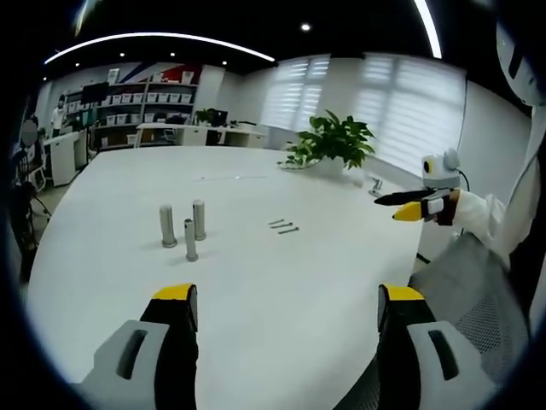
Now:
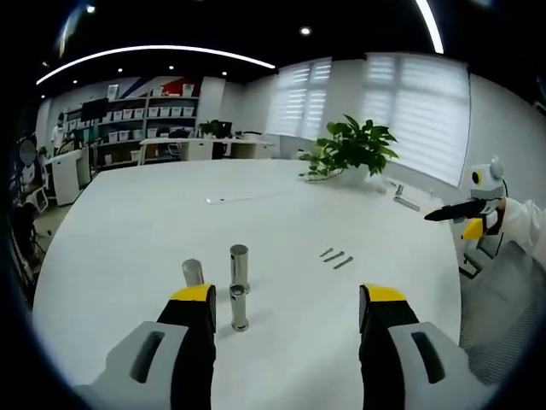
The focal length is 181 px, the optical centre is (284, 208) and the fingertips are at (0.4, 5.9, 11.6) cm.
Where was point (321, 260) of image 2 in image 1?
[269, 226]
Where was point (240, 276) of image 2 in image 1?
[198, 224]
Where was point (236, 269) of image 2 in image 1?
[195, 217]
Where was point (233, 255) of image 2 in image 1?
[194, 205]
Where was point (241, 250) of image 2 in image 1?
[200, 202]
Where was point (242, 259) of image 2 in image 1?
[200, 209]
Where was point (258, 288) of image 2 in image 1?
[212, 237]
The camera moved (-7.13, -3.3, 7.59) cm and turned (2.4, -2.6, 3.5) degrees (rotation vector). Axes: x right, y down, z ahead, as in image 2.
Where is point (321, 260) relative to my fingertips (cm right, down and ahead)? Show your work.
Match in image 1: (269, 226)
Lens distortion: small
With the camera's turn undone = (269, 226) rotated by (-2.4, 2.6, -3.5) degrees = (279, 234)
Disparity in x = 279 - 321 = -42 px
Pixels from centre = 279 - 284 = -5 px
Depth = (focal length * move right - pixels from centre * move ahead) / disparity = (181 * (-7.13) - (-5) * 7.59) / (-42) = (-1290.53 - (-37.95)) / (-42) = -1252.58 / (-42) = 29.8 cm
Right of the camera ~ 6.3 cm
Down from the camera ~ 8.9 cm
Offset = (right, down, depth) - fingertips = (6.3, 8.9, 29.8) - (0.4, 5.9, 11.6) = (5.9, 3.0, 18.2) cm
Between the fingers? no
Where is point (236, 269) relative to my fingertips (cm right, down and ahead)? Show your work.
Match in image 1: (195, 217)
Lens distortion: small
With the camera's turn undone = (195, 217) rotated by (-2.4, 2.6, -3.5) degrees = (206, 229)
Disparity in y = 229 - 269 = -40 px
Pixels from centre = 229 - 208 = 21 px
Depth = (focal length * move down - pixels from centre * move ahead) / disparity = (181 * (-3.3) - 21 * 7.59) / (-40) = (-597.3 - 159.39) / (-40) = -756.69 / (-40) = 18.9 cm
Right of the camera ~ -5.4 cm
Down from the camera ~ 6.8 cm
Offset = (right, down, depth) - fingertips = (-5.4, 6.8, 18.9) - (0.4, 5.9, 11.6) = (-5.8, 0.9, 7.3) cm
Between the fingers? no
